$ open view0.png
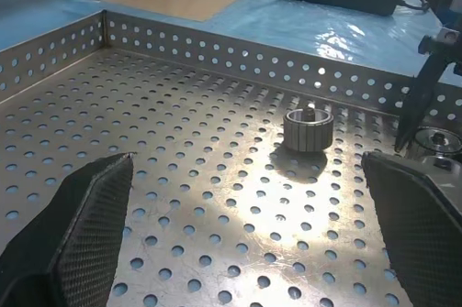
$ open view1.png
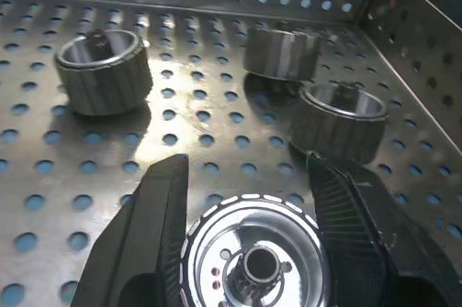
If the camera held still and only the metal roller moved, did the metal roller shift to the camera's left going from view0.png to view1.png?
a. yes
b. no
a
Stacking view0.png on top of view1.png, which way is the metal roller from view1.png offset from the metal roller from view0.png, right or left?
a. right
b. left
b
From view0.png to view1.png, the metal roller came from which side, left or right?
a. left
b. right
b
